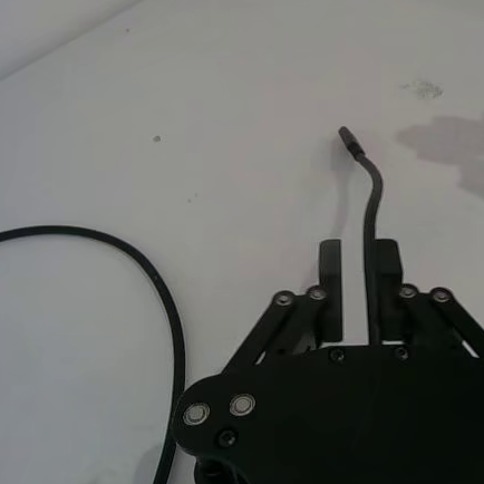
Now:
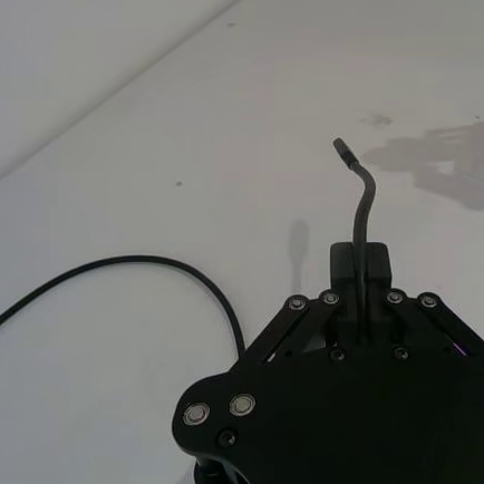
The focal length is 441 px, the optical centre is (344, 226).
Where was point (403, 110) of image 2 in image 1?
[460, 81]
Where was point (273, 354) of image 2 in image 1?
on the gripper
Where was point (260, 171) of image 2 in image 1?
[262, 134]
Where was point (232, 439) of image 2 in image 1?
on the gripper
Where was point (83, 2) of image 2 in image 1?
out of view
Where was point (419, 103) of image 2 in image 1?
out of view
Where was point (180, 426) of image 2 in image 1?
on the gripper
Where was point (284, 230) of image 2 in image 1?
[273, 216]
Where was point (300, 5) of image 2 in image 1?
out of view
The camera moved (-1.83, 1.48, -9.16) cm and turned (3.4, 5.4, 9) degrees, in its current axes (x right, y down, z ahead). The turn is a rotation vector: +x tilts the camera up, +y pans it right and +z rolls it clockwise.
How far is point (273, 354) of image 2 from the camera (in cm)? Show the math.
Match in image 1: it moves with the camera, so can't triangulate
Depth ≈ 13.1 cm
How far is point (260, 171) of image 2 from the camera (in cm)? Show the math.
Match in image 1: (262, 134)
Lens distortion: small
Without the rotation = (262, 134) rotated by (-3.4, -5.4, -9) degrees = (208, 176)
Shift in x = 208 - 260 = -52 px
Pixels from centre = 208 - 344 = -136 px
Depth = (focal length × move right - pixels from centre × move ahead) / shift = (441 × (-1.83) - (-136) × (-9.16)) / (-52) = (-807.03 - 1245.76) / (-52) = -2052.79 / (-52) = 39.5 cm
